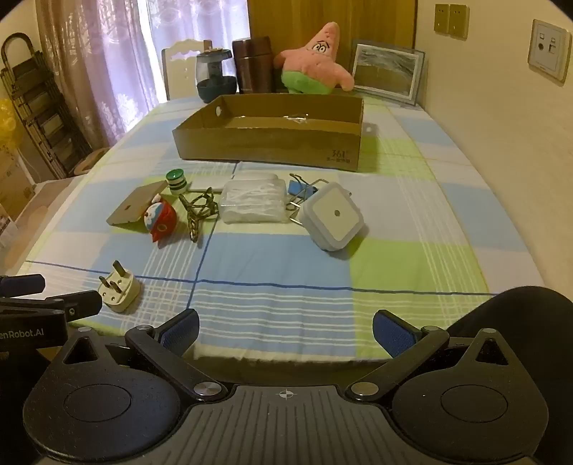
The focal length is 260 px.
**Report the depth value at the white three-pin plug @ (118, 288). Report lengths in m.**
0.257 m

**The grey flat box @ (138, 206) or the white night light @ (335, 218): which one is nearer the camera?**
the white night light

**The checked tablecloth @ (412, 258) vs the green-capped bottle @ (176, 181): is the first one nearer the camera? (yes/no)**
yes

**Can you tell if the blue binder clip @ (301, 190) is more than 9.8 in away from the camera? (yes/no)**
yes

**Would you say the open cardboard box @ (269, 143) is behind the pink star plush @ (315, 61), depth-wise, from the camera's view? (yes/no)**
no

